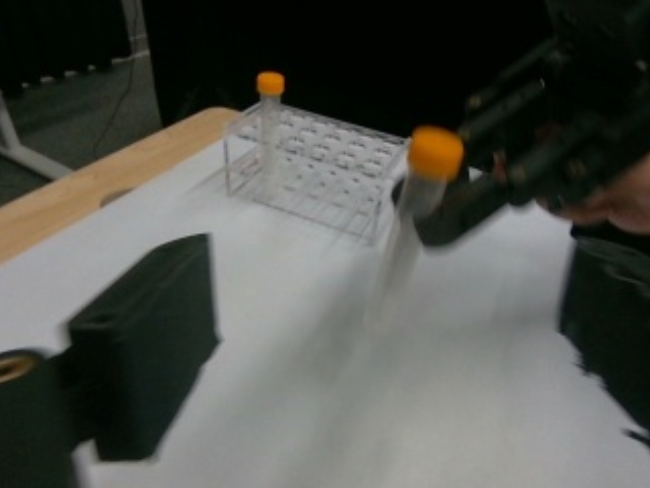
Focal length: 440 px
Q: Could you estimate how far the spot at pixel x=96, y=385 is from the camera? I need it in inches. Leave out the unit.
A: 2.8
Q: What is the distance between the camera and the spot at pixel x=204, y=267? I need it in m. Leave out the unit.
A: 0.096
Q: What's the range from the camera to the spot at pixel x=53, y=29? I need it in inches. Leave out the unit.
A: 80.4
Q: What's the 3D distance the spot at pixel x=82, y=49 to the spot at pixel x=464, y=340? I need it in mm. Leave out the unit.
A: 2477
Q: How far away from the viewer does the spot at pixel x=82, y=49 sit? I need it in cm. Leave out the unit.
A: 218.6
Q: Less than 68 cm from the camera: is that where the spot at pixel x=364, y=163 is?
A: yes
